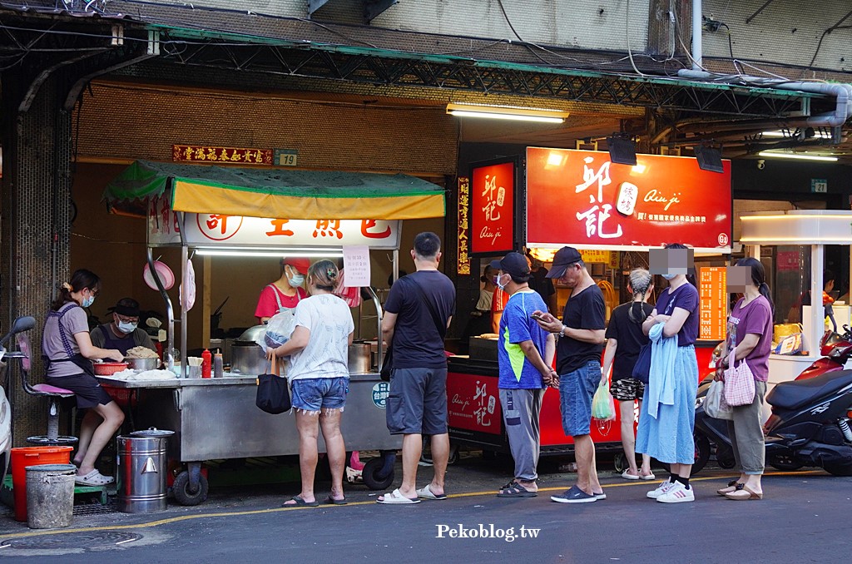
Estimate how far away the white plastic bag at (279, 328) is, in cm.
847.7
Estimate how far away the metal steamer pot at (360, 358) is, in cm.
949.2
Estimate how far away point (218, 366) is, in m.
8.805
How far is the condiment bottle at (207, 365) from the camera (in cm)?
882.8
